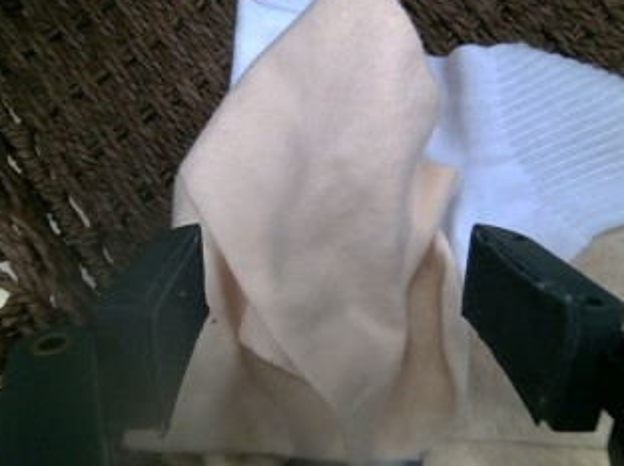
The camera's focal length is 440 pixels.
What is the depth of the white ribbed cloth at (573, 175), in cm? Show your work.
True size ≈ 6.0 cm
Opposite edges: (569, 60), (577, 253)
Apparent size = √((577 - 569)² + (253 - 60)²) = 193 px
Depth = focal length · true size / apparent size = 440 · 6.0 / 193 = 13.7 cm
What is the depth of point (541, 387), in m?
0.072
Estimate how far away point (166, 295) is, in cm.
7.3
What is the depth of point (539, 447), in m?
0.129
